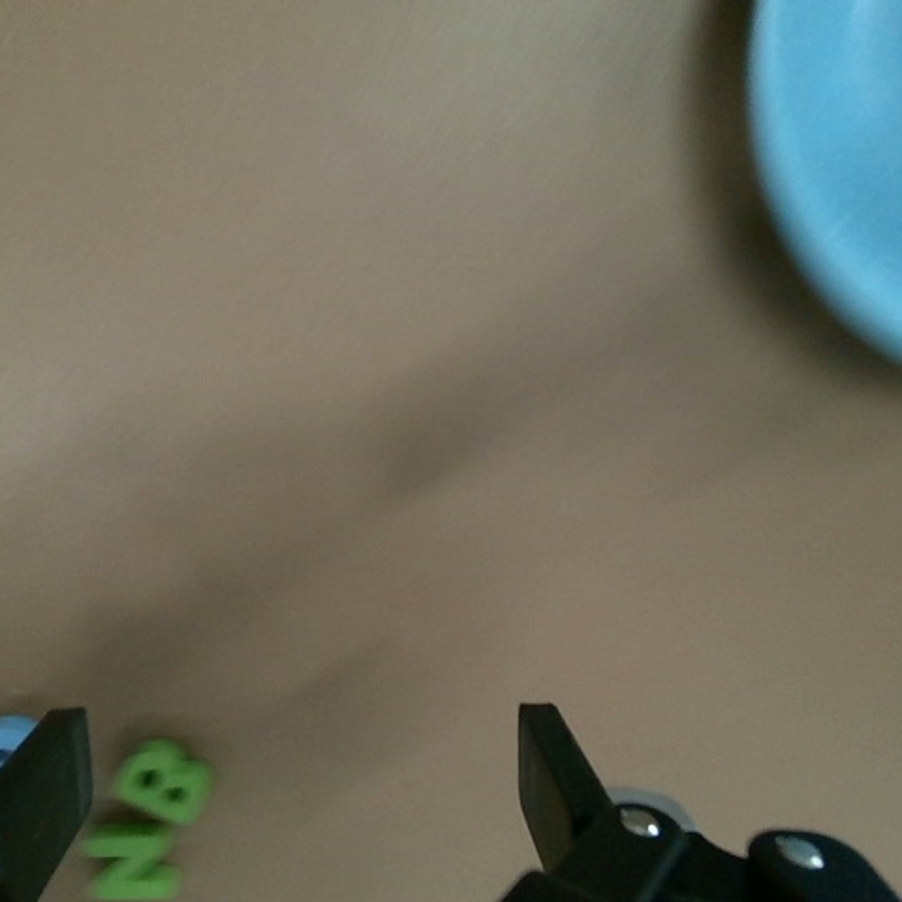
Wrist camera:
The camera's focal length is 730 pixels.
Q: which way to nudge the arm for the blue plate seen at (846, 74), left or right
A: right
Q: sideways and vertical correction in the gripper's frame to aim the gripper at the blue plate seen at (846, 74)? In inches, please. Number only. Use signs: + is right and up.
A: 6.1, 6.4
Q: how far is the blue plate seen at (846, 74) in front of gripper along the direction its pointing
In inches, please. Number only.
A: 2.4
